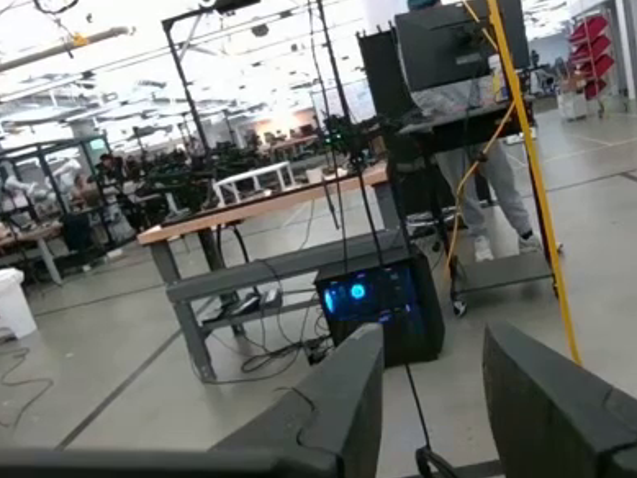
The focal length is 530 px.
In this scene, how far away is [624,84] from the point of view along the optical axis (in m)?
5.937

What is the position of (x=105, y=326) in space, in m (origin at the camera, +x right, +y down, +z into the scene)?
(-1.608, 0.674, 4.227)

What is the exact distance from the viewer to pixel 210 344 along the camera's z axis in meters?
3.190

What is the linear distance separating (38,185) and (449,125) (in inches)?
203.59

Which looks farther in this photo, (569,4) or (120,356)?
(569,4)

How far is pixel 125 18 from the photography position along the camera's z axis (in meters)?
5.482

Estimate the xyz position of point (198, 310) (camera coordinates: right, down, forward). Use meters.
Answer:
(-0.621, 0.379, 2.883)

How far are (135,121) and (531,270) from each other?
4.679 m

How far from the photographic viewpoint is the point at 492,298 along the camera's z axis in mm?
2627

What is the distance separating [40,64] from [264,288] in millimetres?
4256

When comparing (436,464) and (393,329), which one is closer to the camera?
(436,464)

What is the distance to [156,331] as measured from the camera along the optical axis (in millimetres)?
3741

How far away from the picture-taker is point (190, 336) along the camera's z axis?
8.870 ft

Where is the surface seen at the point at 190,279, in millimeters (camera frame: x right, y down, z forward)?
(-597, 193, 2602)

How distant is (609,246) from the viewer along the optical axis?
9.236ft

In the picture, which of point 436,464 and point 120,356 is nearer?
point 436,464

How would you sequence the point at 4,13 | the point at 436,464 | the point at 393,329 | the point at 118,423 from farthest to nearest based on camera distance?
the point at 4,13 > the point at 118,423 > the point at 393,329 > the point at 436,464

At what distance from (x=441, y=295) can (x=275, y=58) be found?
2.537 m

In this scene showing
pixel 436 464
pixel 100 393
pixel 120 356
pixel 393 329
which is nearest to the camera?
pixel 436 464

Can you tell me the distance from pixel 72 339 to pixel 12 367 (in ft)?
1.342

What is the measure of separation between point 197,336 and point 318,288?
786 mm

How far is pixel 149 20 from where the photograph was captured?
5490 mm

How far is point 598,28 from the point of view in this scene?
5536 millimetres
